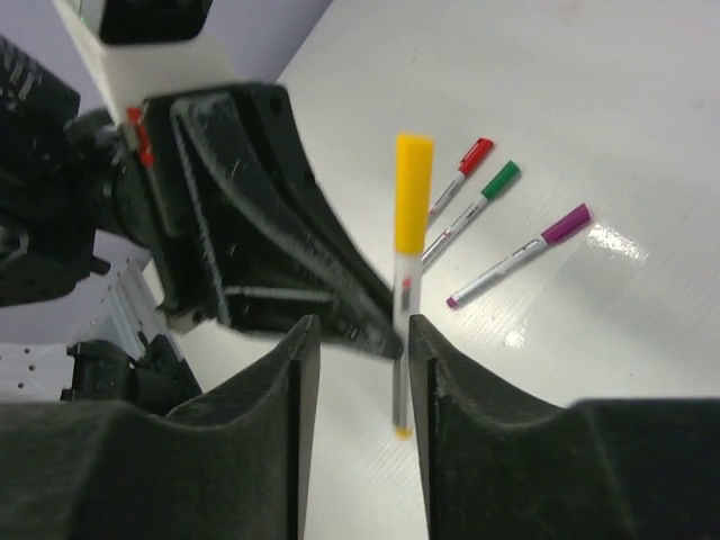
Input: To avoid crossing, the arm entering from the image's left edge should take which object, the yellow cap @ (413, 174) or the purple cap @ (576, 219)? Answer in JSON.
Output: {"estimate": "the yellow cap"}
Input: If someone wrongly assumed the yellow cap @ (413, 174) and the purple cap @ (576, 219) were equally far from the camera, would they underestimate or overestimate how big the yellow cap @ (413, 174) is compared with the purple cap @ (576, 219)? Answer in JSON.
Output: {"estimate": "overestimate"}
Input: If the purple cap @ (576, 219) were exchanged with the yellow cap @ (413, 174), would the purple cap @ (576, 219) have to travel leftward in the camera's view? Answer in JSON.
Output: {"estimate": "yes"}
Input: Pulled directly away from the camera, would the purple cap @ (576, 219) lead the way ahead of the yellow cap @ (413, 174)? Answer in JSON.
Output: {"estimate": "yes"}
